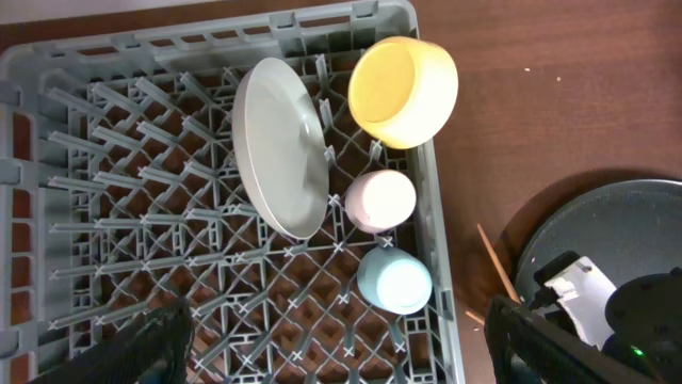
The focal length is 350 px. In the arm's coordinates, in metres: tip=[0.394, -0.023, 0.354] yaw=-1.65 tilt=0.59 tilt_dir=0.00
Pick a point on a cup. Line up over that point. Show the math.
Cup: pixel (394, 277)
Spot straight below the gripper: (354, 256)
Offset right in the image ≈ 0.041 m
Offset up in the image ≈ -0.017 m
Image right, in the arm's axes = (cos(yaw), sin(yaw)) = (cos(-1.65), sin(-1.65)) = (-0.079, -0.997)
Image up, in the arm's axes = (-sin(yaw), cos(yaw)) = (0.997, -0.079)
Move = offset right · image right + offset up · image up = 0.041 · (-0.079, -0.997) + (-0.017) · (0.997, -0.079) = (-0.020, -0.040) m
Target = tip + move = (0.394, -0.023) + (-0.020, -0.040) = (0.374, -0.063) m
Distance to move = √((-0.020)² + (-0.040)²) = 0.045 m
Lined up already (within 0.02 m)? 0.045 ≥ 0.02, so no
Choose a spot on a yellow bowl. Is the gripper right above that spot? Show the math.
Yellow bowl: pixel (403, 84)
Spot straight below the gripper: (354, 256)
Offset right in the image ≈ 0.048 m
Offset up in the image ≈ 0.168 m
Image right, in the arm's axes = (cos(yaw), sin(yaw)) = (cos(-1.65), sin(-1.65)) = (-0.079, -0.997)
Image up, in the arm's axes = (-sin(yaw), cos(yaw)) = (0.997, -0.079)
Move = offset right · image right + offset up · image up = 0.048 · (-0.079, -0.997) + 0.168 · (0.997, -0.079) = (0.164, -0.061) m
Target = tip + move = (0.394, -0.023) + (0.164, -0.061) = (0.558, -0.084) m
Distance to move = √(0.164² + (-0.061)²) = 0.175 m
Lined up (within 0.02 m)? 0.175 ≥ 0.02, so no
